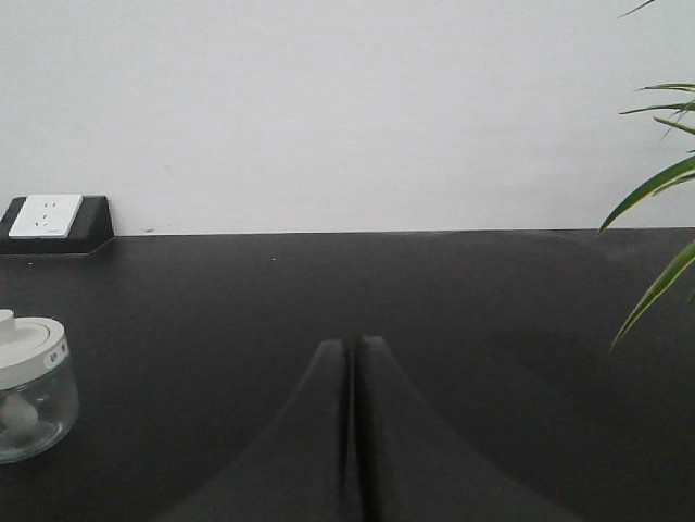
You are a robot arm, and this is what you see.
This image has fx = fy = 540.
Estimate the camera's range to point x=494, y=184. (in meters) 0.877 metres
between point x=532, y=353 and point x=523, y=30 which is further from camera Point x=523, y=30
Which is nearest the camera out of point x=254, y=173 and point x=376, y=506? Point x=376, y=506
From where this photo was taken, how far away is point x=602, y=491? (in meters) 0.355 metres
